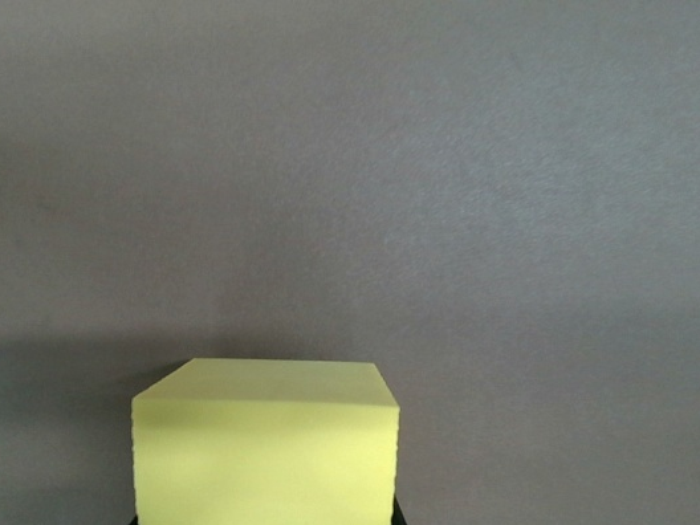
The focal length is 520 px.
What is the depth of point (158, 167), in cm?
18.5
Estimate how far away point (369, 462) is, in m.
0.12
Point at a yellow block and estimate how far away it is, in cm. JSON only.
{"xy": [264, 458], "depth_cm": 11.6}
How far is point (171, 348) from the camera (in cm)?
19.0
